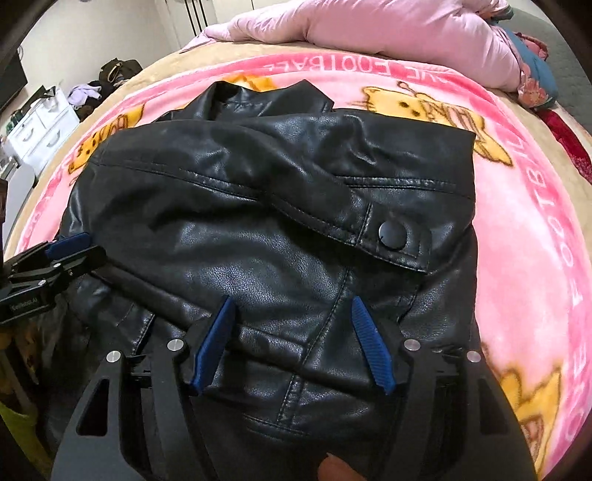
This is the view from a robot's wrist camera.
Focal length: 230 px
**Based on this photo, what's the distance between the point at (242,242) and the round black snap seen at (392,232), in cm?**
8.6 centimetres

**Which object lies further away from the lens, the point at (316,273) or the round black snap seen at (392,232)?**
the point at (316,273)

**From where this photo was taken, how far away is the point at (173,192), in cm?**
14.4 centimetres

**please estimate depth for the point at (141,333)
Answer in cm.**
12.0 centimetres

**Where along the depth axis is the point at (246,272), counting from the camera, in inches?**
5.1 inches

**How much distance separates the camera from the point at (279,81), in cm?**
29.5 centimetres

